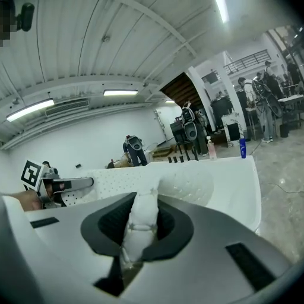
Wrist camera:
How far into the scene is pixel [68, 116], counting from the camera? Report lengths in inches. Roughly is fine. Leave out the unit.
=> 73
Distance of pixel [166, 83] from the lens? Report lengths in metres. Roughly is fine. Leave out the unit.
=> 2.92
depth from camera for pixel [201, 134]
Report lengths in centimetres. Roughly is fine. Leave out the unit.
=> 230
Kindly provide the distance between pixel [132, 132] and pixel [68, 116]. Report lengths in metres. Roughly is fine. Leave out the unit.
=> 2.47
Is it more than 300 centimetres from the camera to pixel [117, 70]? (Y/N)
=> N
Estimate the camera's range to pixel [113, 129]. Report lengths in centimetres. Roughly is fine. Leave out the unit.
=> 325
